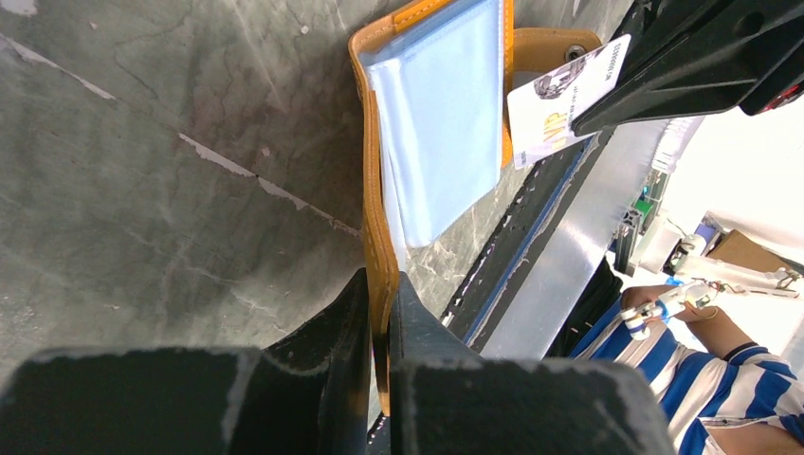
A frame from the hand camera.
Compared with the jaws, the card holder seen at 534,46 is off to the right.
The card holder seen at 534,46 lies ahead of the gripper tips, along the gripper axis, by 10.3 cm.
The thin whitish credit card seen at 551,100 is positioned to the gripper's right.
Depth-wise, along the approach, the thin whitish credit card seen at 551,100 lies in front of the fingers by 8.7 cm.
